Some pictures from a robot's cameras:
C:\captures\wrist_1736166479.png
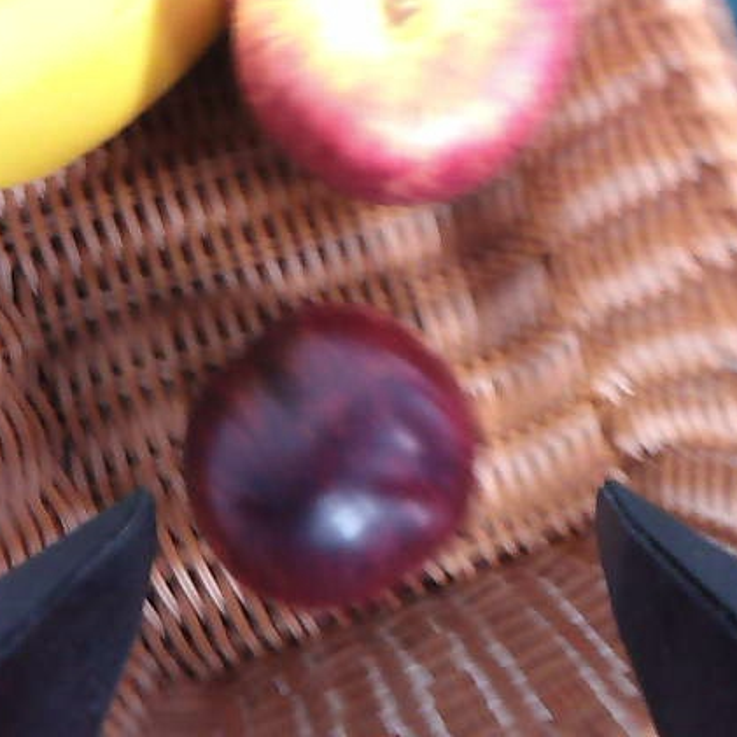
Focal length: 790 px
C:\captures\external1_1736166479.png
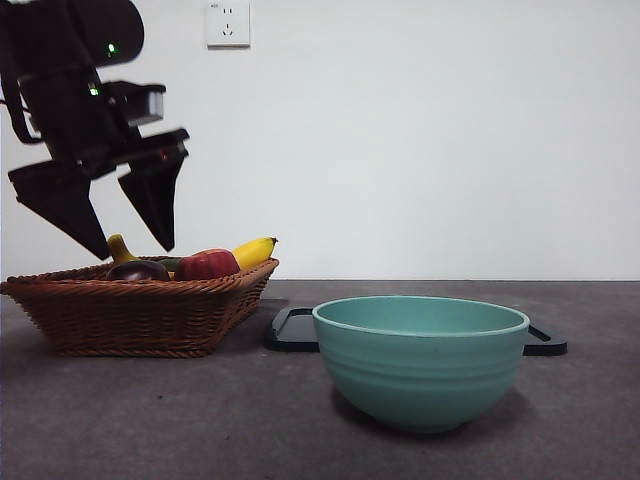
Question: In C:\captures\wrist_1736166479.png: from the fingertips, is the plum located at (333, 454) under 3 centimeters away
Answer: Yes.

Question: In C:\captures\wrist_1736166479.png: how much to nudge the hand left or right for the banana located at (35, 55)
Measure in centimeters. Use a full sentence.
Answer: Compared with the fingertips, the banana located at (35, 55) sits off to the side by 6.4 centimeters left.

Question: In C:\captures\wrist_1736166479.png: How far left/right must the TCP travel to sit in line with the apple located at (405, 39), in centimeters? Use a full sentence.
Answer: The left/right displacement of the apple located at (405, 39) relative to the tool tip is 0.4 centimeters right.

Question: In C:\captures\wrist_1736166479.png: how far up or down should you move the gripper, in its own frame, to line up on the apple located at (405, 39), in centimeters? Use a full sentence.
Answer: To line the gripper up with the apple located at (405, 39) in its own frame, it must move 6.8 centimeters up.

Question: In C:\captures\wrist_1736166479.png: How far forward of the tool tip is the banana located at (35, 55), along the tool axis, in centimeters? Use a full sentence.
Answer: Along where the gripper points, the separation between its tips and the banana located at (35, 55) is 4.8 centimeters.

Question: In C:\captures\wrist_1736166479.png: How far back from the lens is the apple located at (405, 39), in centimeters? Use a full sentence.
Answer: The apple located at (405, 39) sits 14.3 centimeters from the camera.

